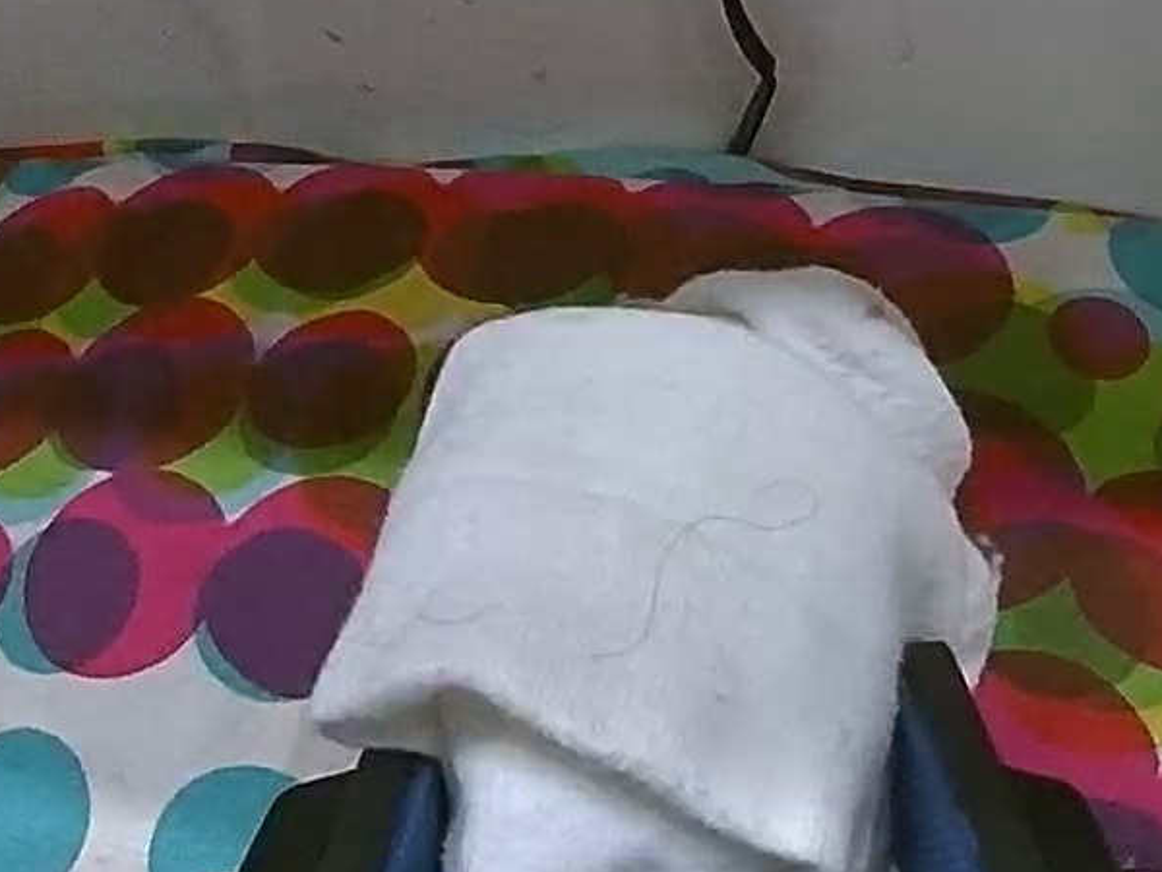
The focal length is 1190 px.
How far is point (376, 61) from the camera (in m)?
0.192
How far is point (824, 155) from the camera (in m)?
0.190
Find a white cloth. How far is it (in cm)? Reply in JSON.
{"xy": [665, 545], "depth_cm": 9.8}
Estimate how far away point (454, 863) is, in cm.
9.1
